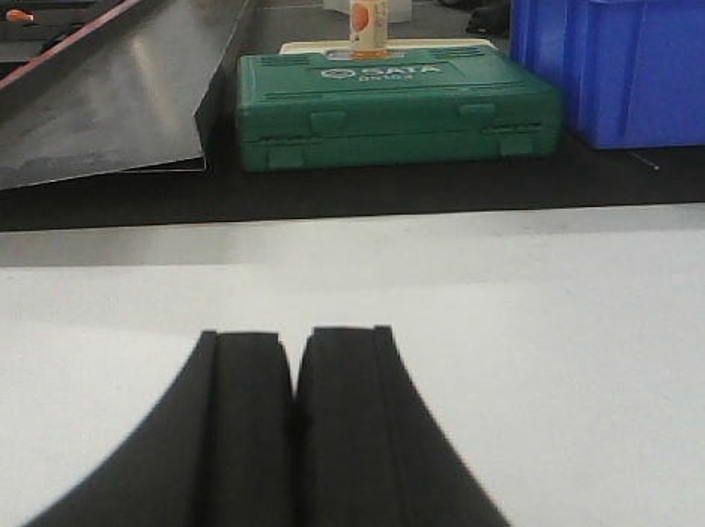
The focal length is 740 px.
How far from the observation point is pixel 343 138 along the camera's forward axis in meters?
0.762

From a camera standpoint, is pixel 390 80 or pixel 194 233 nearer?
pixel 194 233

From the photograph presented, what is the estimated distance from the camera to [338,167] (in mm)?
782

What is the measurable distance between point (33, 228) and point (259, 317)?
0.984 ft

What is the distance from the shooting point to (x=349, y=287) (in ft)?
2.066

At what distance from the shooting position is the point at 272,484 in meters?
0.086

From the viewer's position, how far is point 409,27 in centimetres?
160.4

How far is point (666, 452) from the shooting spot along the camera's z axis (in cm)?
45.4

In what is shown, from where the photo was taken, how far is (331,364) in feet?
0.343

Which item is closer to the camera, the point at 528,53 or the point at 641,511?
the point at 641,511

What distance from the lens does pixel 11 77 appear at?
1039 millimetres

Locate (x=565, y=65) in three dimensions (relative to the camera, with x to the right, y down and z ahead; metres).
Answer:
(0.243, -0.227, 0.854)

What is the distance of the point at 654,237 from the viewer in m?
0.717

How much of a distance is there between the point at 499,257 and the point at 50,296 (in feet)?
1.281

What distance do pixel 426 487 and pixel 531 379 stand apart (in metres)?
0.450

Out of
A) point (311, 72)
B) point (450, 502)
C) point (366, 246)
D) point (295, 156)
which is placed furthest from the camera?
point (311, 72)

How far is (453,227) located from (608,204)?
172 millimetres

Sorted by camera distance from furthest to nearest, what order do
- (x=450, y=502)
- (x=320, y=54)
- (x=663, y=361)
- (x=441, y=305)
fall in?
(x=320, y=54), (x=441, y=305), (x=663, y=361), (x=450, y=502)

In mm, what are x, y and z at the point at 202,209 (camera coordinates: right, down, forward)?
(-154, -55, 752)

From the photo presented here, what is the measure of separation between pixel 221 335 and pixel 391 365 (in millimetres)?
28

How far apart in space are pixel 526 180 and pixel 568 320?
24.4 cm

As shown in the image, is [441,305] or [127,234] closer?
[441,305]

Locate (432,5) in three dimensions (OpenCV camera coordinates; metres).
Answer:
(0.211, -0.679, 1.921)
